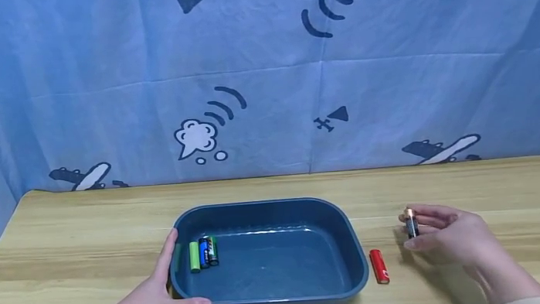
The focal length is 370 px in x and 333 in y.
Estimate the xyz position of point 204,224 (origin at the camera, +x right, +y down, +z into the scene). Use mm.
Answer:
(-104, 127, 579)

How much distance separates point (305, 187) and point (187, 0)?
388mm

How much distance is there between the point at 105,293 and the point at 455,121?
2.017ft

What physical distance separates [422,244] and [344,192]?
16.6cm

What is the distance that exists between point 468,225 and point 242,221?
0.939 ft

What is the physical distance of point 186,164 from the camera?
25.67 inches

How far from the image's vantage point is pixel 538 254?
0.593 meters

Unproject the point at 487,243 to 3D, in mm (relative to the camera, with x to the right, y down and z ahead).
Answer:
(227, 107, 463)

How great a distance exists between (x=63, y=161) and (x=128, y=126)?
0.155 meters

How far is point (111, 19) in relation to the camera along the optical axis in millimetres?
464

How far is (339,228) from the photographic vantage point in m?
0.548

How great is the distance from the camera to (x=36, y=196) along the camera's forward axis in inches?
25.48

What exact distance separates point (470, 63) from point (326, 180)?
286mm

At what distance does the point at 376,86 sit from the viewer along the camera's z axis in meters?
0.601

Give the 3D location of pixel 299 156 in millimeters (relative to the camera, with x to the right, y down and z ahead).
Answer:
(48, 8, 672)

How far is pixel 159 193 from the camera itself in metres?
0.670

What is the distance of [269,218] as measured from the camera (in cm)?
58.9

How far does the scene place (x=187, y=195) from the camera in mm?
659
